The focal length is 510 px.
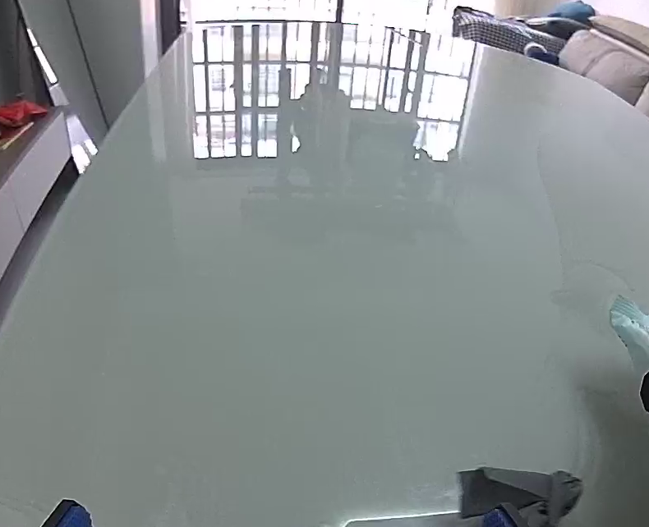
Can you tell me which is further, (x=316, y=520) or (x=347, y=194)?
(x=347, y=194)

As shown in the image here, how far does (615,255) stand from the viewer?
0.33m

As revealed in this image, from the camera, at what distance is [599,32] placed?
2493 millimetres

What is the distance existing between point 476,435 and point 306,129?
1.036 ft

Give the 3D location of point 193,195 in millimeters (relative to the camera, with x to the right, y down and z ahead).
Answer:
(-85, -46, 323)

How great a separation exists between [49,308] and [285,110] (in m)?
0.32

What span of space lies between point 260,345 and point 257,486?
0.229 ft

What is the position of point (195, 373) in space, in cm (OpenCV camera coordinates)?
(-5.4, 4.5, 20.2)

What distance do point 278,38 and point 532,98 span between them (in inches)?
15.91

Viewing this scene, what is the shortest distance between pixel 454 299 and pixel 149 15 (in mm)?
2247

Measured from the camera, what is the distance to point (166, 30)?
2661mm

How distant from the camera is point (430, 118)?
1.634 feet

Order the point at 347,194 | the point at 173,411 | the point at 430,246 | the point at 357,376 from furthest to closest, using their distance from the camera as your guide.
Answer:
the point at 347,194 > the point at 430,246 > the point at 357,376 > the point at 173,411

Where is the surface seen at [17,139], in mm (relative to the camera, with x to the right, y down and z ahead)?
(-905, -424, 1299)

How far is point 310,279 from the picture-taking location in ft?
0.85

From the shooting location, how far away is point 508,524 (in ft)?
0.30

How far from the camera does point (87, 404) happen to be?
0.18 meters

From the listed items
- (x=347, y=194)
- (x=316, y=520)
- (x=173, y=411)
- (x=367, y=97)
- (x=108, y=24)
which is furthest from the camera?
(x=108, y=24)

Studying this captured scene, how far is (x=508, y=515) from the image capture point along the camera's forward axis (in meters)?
0.09

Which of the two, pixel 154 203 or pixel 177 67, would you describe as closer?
pixel 154 203

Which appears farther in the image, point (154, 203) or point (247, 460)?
point (154, 203)

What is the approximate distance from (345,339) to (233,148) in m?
0.22

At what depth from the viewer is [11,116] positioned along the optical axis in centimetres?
129.6
